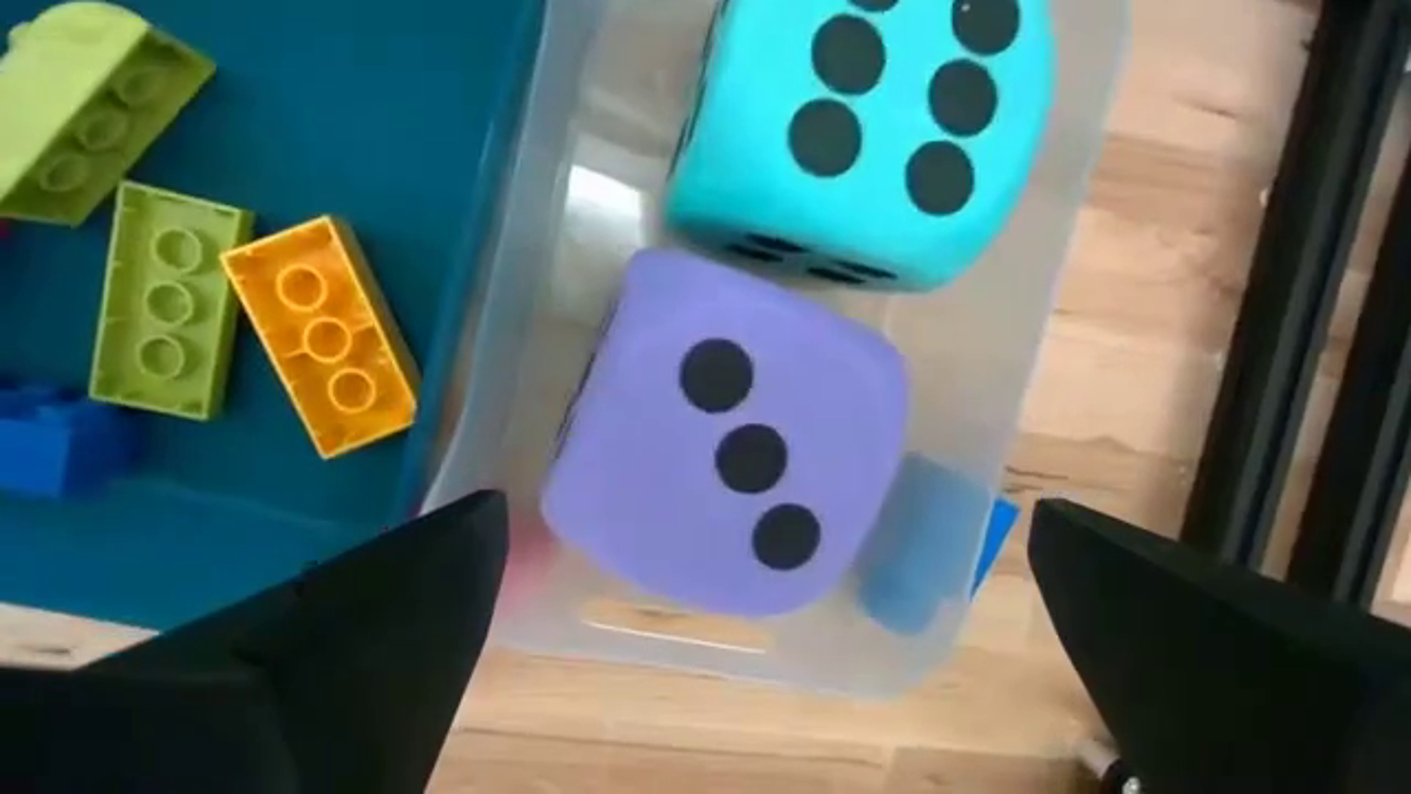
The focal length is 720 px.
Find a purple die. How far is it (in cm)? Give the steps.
Pixel: (728, 444)
Edge pixels: (672, 596), (791, 294)
Span in pixels = √((791 − 672)² + (596 − 294)²) = 325 px
Actual span ≈ 7.7 cm
Depth = focal length × actual span / span in pixels = 720 × 7.7 / 325 = 17.1 cm
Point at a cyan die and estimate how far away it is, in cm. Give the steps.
Pixel: (882, 120)
Edge pixels: (682, 145), (1039, 145)
Span in pixels = 1039 − 682 = 357 px
Actual span ≈ 8.3 cm
Depth = focal length × actual span / span in pixels = 720 × 8.3 / 357 = 16.7 cm
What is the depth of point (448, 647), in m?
0.087
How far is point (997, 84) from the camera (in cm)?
16.1
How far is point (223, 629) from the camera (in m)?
0.062
